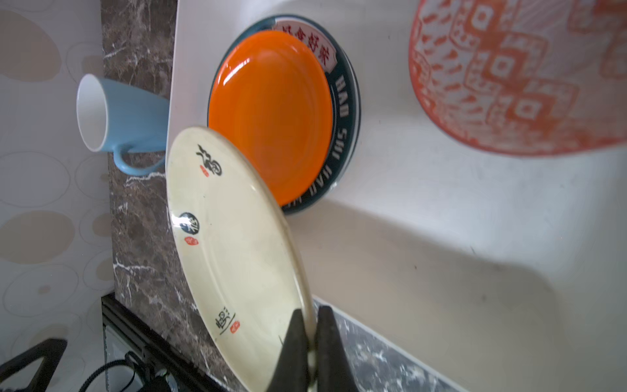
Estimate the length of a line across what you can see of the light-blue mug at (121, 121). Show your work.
Actual size ≈ 8.1 cm
Edge pixels: (113, 152), (132, 86)
Size in the image = √((132 - 113)² + (152 - 86)²) = 69 px
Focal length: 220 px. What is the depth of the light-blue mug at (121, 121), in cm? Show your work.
Depth = focal length × actual size / size in the image = 220 × 8.1 / 69 = 25.8 cm
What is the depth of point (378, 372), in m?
0.24
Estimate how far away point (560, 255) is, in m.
0.15
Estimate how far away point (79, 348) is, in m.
0.54
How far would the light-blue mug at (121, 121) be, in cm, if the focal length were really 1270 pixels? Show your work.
Depth = focal length × actual size / size in the image = 1270 × 8.1 / 69 = 149.1 cm
